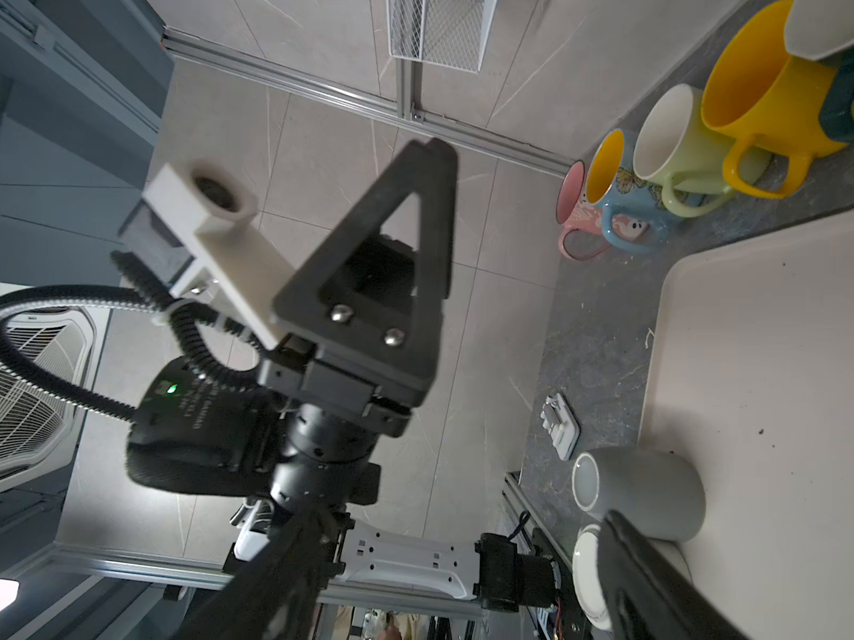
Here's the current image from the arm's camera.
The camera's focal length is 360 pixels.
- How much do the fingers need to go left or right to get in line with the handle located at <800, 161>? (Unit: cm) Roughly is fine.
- Right 28 cm
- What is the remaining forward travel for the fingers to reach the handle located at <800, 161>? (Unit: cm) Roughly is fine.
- 25 cm
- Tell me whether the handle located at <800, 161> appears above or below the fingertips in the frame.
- Above
